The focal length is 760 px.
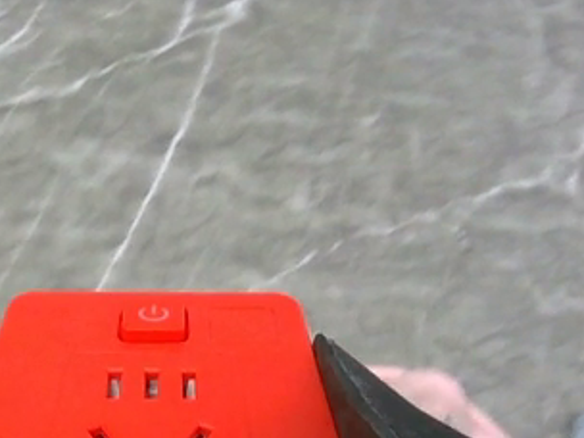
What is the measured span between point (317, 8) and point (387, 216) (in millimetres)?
151

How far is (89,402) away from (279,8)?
1.249ft

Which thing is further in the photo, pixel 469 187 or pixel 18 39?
pixel 469 187

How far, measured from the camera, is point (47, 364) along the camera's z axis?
123 millimetres

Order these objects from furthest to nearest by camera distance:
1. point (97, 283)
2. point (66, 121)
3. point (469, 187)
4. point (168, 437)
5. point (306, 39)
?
point (306, 39)
point (469, 187)
point (66, 121)
point (97, 283)
point (168, 437)

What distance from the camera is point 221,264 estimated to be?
349 millimetres

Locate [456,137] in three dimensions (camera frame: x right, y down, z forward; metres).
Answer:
(0.090, -0.045, 0.446)

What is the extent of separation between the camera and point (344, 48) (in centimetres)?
46.1

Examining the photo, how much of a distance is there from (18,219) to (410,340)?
0.19 metres

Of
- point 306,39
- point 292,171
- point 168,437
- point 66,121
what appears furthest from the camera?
point 306,39

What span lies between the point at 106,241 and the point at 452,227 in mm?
180

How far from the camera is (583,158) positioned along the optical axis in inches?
18.49

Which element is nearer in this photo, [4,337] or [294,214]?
[4,337]

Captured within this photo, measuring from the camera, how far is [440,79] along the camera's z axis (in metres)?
0.47

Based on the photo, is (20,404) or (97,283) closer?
(20,404)

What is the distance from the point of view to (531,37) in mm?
524

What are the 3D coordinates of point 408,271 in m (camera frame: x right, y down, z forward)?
(0.055, 0.026, 0.381)

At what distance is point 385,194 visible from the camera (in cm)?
40.5

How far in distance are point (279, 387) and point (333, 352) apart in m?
0.02

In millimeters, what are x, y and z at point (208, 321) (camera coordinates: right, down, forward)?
(-15, 19, 137)

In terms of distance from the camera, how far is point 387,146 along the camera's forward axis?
425 mm

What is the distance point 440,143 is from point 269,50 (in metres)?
0.11

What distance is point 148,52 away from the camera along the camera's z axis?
410 millimetres
